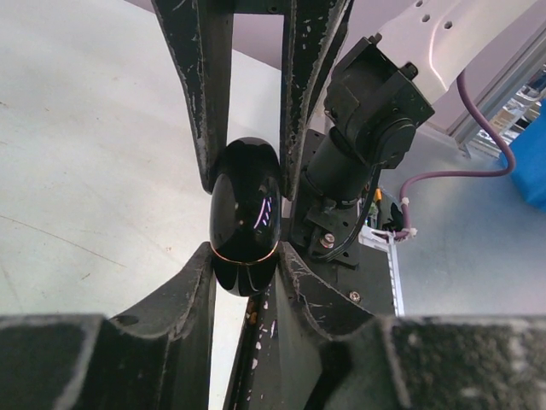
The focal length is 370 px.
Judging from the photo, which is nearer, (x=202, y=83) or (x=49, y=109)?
(x=202, y=83)

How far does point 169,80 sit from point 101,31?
0.122 m

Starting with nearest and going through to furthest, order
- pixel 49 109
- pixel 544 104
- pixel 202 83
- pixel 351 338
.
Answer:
pixel 351 338 < pixel 202 83 < pixel 49 109 < pixel 544 104

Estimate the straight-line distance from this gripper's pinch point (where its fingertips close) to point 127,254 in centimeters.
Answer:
15.5

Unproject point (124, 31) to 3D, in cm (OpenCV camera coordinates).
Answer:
(-20.2, -23.5, 48.5)

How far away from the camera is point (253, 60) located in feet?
1.897

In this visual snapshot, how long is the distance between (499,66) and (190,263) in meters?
0.663

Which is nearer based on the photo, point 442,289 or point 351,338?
point 351,338

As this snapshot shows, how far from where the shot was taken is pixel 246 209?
0.117 m

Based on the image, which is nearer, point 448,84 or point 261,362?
point 261,362

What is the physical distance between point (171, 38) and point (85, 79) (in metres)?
0.339

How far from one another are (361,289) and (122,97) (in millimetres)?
313

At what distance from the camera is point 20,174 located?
0.901ft

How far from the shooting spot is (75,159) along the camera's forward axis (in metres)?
0.307

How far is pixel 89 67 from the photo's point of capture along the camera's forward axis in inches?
15.77

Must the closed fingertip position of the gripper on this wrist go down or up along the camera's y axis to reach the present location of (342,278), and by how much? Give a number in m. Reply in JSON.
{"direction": "down", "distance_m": 0.047}

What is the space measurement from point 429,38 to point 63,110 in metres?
0.325

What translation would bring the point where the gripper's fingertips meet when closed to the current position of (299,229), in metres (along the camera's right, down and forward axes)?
(0.033, 0.004, 0.192)

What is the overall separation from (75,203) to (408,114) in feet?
0.887

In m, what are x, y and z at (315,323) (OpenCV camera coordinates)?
(0.008, 0.023, 0.071)

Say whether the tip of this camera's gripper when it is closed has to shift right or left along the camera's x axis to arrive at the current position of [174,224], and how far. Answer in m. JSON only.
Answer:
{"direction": "left", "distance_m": 0.073}

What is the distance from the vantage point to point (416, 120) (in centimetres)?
30.1

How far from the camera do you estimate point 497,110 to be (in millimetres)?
628

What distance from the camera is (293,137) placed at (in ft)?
0.398

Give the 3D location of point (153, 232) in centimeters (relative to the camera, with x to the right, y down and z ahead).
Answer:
(-9.5, 2.2, 28.9)

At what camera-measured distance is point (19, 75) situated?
13.75 inches

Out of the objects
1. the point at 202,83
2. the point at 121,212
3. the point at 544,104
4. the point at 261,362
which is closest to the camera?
the point at 202,83
